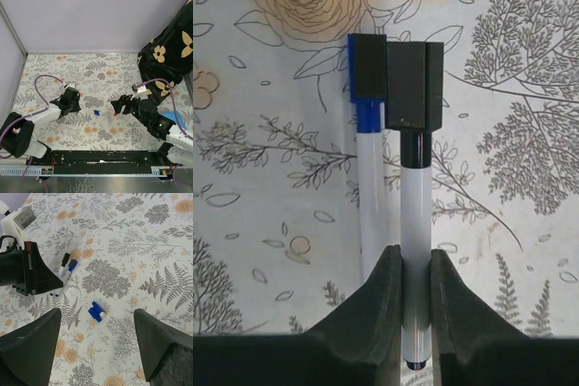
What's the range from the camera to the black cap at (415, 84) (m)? ~0.11 m
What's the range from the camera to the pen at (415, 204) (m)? ~0.12 m
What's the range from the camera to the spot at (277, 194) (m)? ~0.16 m
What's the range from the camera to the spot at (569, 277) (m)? ~0.19 m
